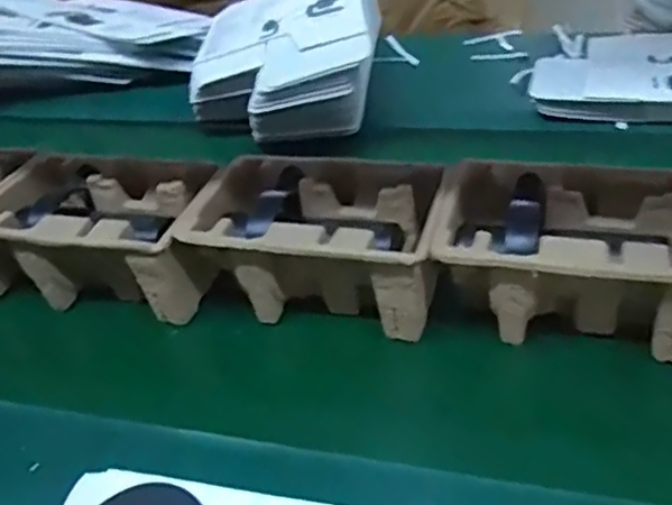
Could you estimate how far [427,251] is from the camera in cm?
52.1

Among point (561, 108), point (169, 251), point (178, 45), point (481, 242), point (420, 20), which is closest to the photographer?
point (481, 242)

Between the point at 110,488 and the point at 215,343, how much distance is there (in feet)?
0.711

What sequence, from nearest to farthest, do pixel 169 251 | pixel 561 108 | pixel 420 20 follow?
pixel 169 251, pixel 561 108, pixel 420 20

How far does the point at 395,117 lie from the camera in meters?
0.948

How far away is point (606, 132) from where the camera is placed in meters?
0.833

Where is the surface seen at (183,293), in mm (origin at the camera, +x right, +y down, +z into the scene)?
(-147, 39, 649)

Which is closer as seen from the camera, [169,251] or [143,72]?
[169,251]

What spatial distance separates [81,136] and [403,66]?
0.551 metres

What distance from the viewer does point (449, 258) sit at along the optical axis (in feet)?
1.708

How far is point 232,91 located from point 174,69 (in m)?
0.242

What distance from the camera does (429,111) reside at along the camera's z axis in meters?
0.955

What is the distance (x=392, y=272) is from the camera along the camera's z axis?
0.541 metres

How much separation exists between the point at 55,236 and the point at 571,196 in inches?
18.30

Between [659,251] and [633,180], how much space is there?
0.105m

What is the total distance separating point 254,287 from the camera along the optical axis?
1.992ft

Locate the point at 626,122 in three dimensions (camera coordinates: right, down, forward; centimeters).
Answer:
(37.4, -16.6, 82.4)

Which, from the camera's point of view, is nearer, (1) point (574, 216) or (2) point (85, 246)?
(1) point (574, 216)

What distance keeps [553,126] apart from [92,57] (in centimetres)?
78.0

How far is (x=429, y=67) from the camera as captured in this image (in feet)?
3.454

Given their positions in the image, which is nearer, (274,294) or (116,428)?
(116,428)

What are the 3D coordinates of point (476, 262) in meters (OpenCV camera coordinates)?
(0.110, 0.007, 0.512)

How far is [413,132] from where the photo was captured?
938mm
